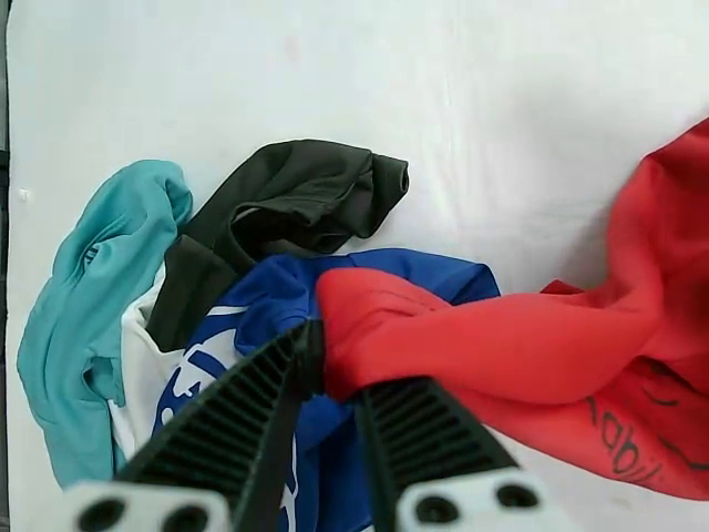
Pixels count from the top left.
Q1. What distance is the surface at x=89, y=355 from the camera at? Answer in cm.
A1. 29.9 centimetres

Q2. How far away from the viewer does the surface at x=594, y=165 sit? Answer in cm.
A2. 26.8 centimetres

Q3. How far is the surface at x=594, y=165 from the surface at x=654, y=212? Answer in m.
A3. 0.046 metres

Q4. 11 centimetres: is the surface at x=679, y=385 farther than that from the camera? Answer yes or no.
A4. Yes

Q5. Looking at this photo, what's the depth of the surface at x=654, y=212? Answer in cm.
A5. 23.4 centimetres

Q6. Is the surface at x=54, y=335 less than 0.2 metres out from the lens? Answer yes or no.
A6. No

